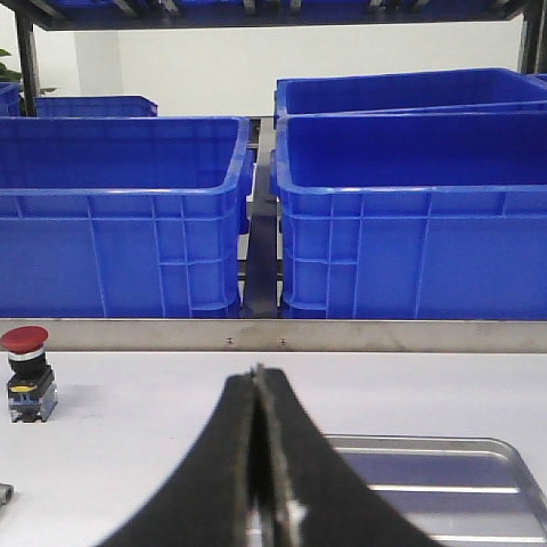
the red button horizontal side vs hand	Left.
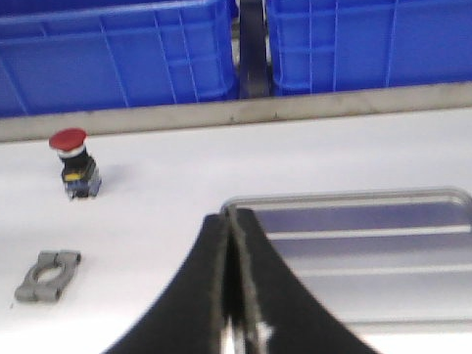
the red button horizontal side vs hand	Left.
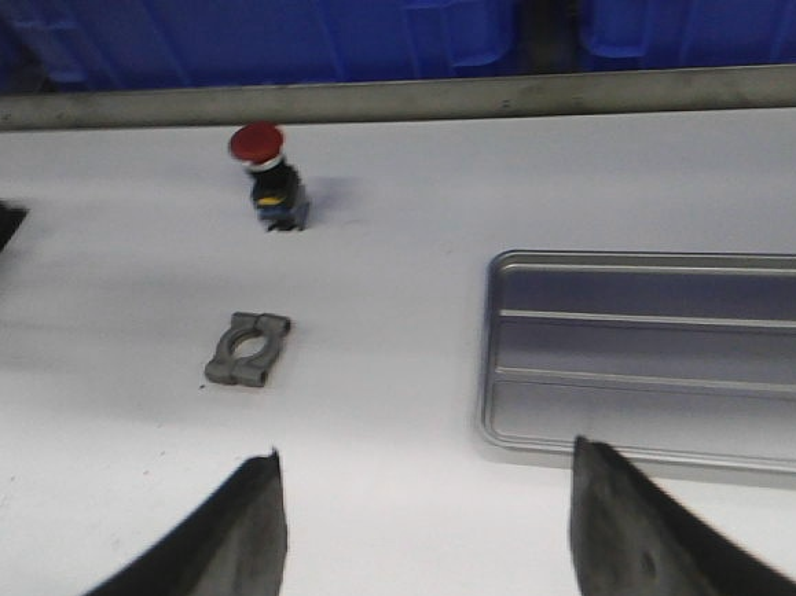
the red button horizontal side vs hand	Left.
